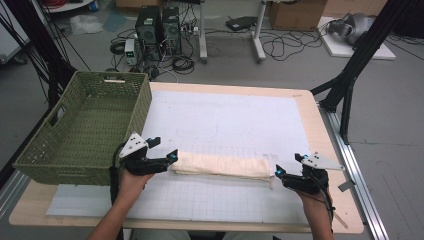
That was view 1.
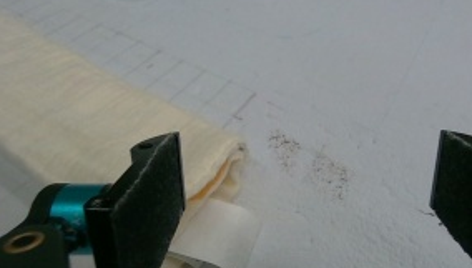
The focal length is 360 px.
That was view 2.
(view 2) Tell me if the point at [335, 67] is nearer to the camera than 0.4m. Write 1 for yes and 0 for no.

1

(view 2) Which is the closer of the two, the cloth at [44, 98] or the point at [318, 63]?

the cloth at [44, 98]

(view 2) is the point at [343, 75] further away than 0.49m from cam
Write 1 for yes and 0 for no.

0

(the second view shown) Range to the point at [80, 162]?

0.159m

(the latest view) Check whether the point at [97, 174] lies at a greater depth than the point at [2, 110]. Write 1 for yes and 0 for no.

0

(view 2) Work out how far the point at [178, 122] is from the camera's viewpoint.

0.178m

